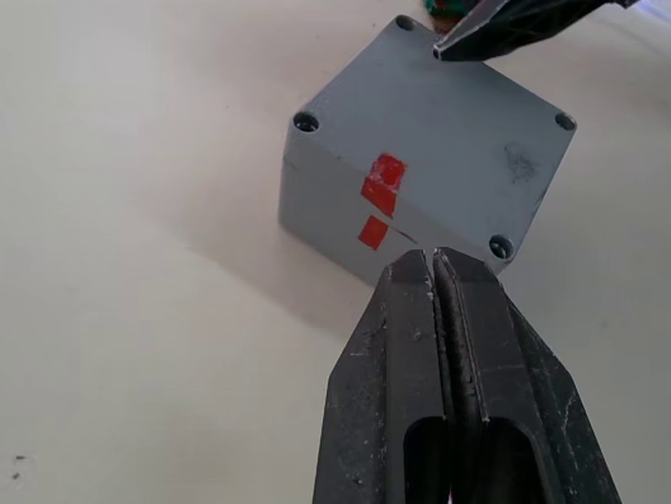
Query: Please work out how wide the grey box at <474, 144> is. Measure in meters. Tell me briefly.
Result: Side to side, the width of the grey box at <474, 144> is about 0.076 m.
Query: If I'm looking through this camera, how far away is the grey box at <474, 144>? Measure in meters. Tell me briefly.
Result: From the viewpoint of this photo, the grey box at <474, 144> is 0.162 m away.
